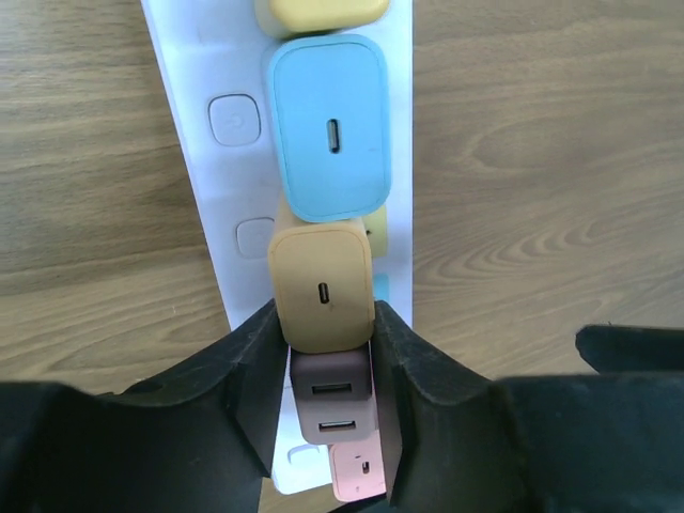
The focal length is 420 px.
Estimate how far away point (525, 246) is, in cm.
27.4
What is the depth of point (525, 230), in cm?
26.7
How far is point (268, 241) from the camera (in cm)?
15.0
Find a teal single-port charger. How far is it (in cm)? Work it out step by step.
Pixel: (326, 80)
Endpoints: (322, 37), (344, 218)
Size in the image = √((344 − 322)² + (218 − 37)²) = 182 px
Physical size ≈ 4.3 cm
Distance = focal length × physical size ÷ size in the image = 420 × 4.3 ÷ 182 = 9.9 cm
